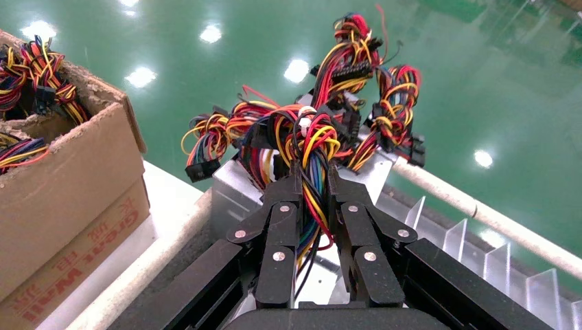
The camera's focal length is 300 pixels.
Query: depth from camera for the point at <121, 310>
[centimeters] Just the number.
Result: 29.7
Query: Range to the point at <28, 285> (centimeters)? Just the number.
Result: 37.2
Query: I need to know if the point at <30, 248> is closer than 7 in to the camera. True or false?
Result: false
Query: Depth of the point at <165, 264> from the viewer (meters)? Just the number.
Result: 0.336
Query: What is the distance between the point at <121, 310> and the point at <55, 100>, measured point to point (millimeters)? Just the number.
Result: 253
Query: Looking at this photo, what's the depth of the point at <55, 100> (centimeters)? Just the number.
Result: 35.1
